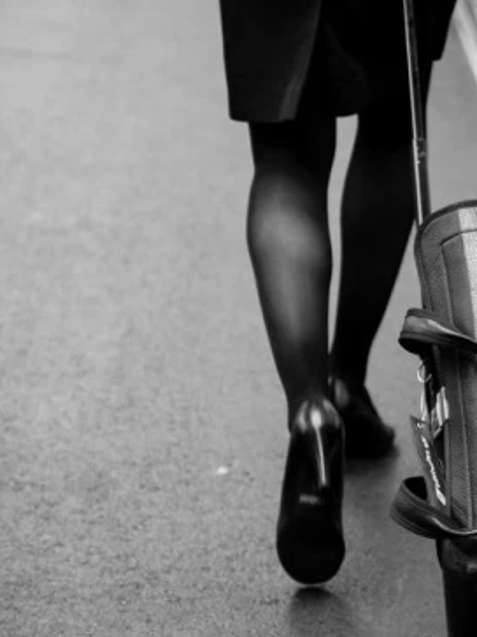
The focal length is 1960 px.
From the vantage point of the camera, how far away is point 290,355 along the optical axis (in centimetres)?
339

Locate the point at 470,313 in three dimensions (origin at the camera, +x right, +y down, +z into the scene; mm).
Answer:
(359, -8, 3015)

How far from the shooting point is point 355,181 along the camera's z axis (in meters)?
3.74

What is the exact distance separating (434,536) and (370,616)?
607 millimetres

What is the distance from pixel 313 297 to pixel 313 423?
0.90 ft

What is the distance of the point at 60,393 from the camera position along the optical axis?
4438mm

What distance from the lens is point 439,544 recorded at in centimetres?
302

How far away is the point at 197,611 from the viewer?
3.55 m

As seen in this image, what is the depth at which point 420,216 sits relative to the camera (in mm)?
3220

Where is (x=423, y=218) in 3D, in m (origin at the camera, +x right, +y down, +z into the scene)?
(0.30, -0.16, 3.22)

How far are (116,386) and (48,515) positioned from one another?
63 cm

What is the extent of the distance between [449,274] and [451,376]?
0.16 metres

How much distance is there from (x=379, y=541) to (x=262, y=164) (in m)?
0.78

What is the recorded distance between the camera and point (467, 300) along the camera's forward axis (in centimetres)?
303

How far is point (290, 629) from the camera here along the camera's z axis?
11.4 ft

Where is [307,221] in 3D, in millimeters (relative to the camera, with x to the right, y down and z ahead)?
(124, -172, 3500)

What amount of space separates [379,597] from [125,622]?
47cm

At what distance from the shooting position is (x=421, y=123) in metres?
3.26
